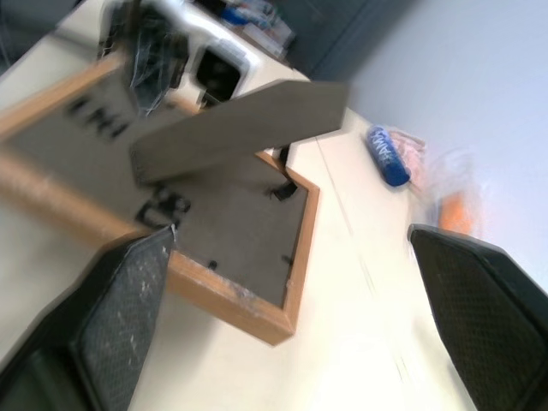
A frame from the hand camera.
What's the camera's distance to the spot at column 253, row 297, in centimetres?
16.8 cm

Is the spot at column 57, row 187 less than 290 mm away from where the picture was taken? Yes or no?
yes

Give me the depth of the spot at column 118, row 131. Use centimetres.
19.1 cm

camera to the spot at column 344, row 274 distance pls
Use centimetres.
38.2 cm

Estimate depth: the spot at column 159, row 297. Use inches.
3.5 in

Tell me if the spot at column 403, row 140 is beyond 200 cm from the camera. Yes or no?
no

